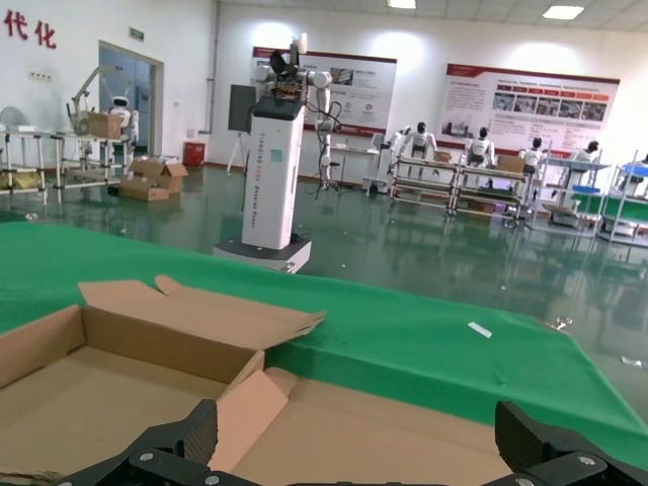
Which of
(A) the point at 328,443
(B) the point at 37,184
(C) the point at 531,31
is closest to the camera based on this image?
(A) the point at 328,443

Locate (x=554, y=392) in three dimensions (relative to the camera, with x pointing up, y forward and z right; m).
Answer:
(-0.187, 0.499, 0.290)

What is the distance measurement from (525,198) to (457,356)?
18.609ft

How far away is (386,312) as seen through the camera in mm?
688

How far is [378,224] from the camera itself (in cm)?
476.1

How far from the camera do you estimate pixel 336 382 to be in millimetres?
494

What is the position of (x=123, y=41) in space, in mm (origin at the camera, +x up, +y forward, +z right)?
(2855, 5479, -2837)

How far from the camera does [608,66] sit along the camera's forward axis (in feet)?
18.393

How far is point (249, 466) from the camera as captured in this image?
33.5cm

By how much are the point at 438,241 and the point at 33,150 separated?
4.756m

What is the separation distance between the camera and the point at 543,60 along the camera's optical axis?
18.903 feet

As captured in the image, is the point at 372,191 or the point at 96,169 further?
the point at 372,191

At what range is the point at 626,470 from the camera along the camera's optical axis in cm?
10.0

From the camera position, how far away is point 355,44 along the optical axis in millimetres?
6229

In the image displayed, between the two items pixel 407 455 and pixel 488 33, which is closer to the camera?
pixel 407 455

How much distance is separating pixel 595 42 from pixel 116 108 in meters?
6.731

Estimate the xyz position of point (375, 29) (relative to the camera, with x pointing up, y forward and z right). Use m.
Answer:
(3.372, 6.163, 0.765)

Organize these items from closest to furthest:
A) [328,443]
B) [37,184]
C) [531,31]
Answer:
[328,443] → [37,184] → [531,31]

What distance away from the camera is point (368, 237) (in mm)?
4188

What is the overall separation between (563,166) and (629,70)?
162.0 cm

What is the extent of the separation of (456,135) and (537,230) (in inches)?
76.14

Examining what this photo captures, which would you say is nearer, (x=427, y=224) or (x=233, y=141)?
(x=427, y=224)

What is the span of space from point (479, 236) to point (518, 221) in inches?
49.83
